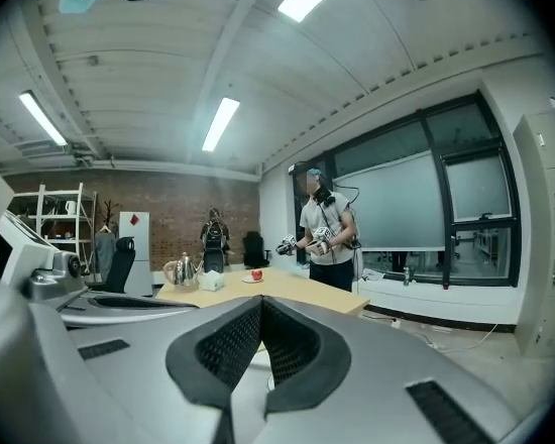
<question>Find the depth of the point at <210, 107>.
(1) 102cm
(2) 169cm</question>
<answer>(2)</answer>
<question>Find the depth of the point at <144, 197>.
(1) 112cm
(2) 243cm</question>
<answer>(2)</answer>
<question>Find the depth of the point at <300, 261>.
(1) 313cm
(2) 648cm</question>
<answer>(1)</answer>
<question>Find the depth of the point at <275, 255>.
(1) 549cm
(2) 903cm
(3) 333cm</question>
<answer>(3)</answer>
